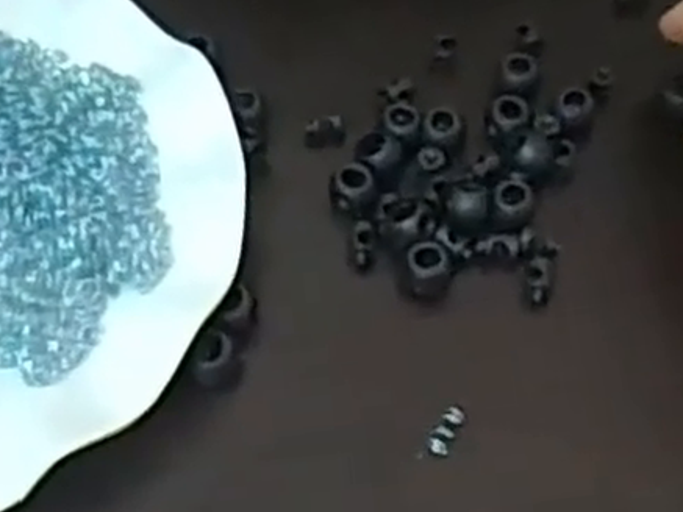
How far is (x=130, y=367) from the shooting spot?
0.328 m

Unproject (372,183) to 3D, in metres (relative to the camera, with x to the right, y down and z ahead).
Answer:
(0.010, -0.023, 0.366)

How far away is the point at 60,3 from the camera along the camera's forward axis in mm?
390

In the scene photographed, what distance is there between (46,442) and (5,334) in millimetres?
42

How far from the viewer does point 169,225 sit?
35.2 centimetres

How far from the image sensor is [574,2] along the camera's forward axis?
0.466 m

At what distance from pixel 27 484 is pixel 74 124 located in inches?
4.67

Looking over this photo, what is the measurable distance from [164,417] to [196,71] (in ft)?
0.364

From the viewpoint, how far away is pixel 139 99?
0.373 m

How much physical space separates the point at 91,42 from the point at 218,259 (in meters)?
0.095

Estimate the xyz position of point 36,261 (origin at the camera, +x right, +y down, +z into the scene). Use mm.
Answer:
(-91, 1, 349)

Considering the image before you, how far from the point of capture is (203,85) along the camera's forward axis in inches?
14.48

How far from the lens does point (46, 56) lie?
1.254 feet

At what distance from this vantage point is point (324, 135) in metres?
0.387

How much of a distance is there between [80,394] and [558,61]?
0.250 m

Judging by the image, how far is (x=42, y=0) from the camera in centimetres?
39.0

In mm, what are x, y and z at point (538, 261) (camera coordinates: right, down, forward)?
(60, 1, 354)
